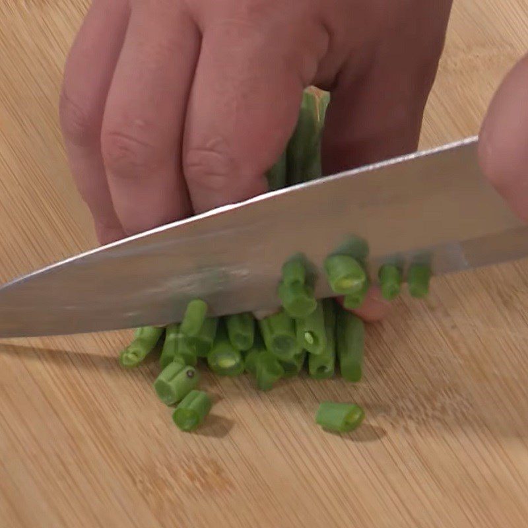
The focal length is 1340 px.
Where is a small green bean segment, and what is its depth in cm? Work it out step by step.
Pixel: (329, 354)
Edges: (320, 379), (332, 299)
Apparent size = sqrt((332 - 320)^2 + (379 - 299)^2) = 81 px
Physical size ≈ 2.3 cm
Distance from the camera = focal length * physical size / apparent size = 1340 * 2.3 / 81 = 38.0 cm
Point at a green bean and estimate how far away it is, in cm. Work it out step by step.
Pixel: (303, 143)
Edges: (299, 183), (310, 92)
Apparent size = sqrt((310 - 299)^2 + (183 - 92)^2) = 92 px
Physical size ≈ 2.7 cm
Distance from the camera = focal length * physical size / apparent size = 1340 * 2.7 / 92 = 39.3 cm
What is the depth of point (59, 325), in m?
0.392
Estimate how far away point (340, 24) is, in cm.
36.0
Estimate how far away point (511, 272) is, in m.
0.412
